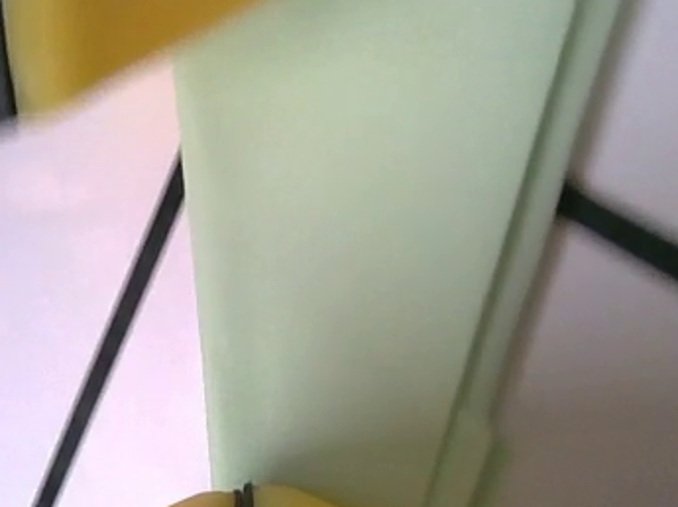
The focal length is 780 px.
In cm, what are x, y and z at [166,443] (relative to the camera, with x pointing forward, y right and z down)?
(10.4, -2.4, 2.6)

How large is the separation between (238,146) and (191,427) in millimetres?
38

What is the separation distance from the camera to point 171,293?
0.336 ft

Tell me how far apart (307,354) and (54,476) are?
2.08 inches

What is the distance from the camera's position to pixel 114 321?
0.108 metres

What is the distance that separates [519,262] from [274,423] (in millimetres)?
36

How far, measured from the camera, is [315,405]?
9.1cm

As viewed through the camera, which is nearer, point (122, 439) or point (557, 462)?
point (557, 462)

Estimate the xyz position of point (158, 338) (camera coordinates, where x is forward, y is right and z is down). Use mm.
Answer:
(104, -25, 12)

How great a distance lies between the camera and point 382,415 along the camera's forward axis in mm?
87

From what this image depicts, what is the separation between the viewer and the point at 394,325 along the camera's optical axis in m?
0.086

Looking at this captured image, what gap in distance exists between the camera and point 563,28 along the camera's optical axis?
76mm

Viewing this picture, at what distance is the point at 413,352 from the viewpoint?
85 millimetres

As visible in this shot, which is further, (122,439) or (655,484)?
(122,439)

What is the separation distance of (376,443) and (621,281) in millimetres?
31

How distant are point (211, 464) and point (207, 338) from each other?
17mm

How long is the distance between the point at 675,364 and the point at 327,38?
0.158ft

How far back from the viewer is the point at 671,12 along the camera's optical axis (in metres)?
0.072

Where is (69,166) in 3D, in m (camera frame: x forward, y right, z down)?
(0.111, -0.040, -0.013)

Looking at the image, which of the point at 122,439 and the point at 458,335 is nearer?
the point at 458,335

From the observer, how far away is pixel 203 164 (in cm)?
9.8
